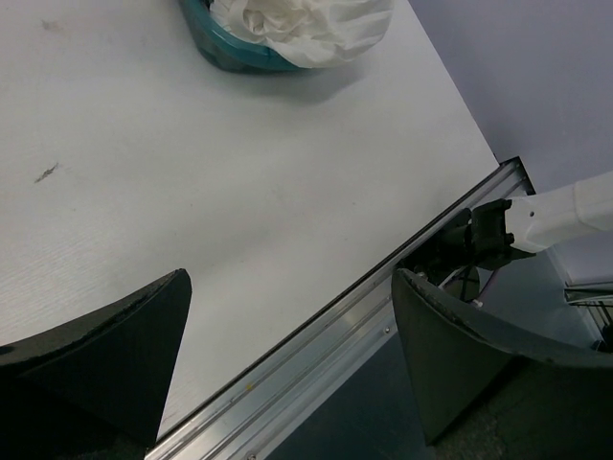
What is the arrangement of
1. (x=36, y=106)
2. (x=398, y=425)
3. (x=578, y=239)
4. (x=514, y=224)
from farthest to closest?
(x=578, y=239) → (x=398, y=425) → (x=514, y=224) → (x=36, y=106)

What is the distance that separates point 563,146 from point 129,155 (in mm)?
745

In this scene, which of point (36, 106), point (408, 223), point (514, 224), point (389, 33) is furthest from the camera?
point (389, 33)

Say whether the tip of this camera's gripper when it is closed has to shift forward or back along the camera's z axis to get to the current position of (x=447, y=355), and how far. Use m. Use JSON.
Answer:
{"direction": "back", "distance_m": 0.057}

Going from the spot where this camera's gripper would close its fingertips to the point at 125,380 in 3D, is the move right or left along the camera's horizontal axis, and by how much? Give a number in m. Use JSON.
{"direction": "left", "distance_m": 0.041}

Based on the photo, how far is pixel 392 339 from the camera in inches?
21.19

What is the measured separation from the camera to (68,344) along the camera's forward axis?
0.078 m

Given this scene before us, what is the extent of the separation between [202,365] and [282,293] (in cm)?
12.5

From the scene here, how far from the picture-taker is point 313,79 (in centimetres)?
57.4

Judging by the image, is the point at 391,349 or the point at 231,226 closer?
the point at 231,226

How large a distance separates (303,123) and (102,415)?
505 millimetres

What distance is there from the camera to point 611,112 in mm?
625

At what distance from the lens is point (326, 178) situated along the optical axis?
54.4cm

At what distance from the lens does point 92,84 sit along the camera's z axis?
42.0cm

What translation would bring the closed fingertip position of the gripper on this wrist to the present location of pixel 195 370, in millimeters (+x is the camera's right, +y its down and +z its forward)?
(-113, 130, 257)

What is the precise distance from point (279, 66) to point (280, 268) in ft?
0.815

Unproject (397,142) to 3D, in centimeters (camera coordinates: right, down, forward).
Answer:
(15.7, -15.4, 63.1)

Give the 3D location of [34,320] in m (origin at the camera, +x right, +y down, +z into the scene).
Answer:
(-0.254, 0.081, 0.349)

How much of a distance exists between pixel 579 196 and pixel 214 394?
1.507 ft

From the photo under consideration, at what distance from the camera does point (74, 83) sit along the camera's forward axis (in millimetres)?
411

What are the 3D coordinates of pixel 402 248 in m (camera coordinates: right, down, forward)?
(0.153, 0.023, 0.586)

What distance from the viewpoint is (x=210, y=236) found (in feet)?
1.464

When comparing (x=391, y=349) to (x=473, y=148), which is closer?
(x=391, y=349)

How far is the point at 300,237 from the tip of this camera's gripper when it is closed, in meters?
0.354

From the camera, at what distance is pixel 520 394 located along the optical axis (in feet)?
0.202

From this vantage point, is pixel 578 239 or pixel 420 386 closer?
pixel 420 386

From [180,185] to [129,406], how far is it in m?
0.373
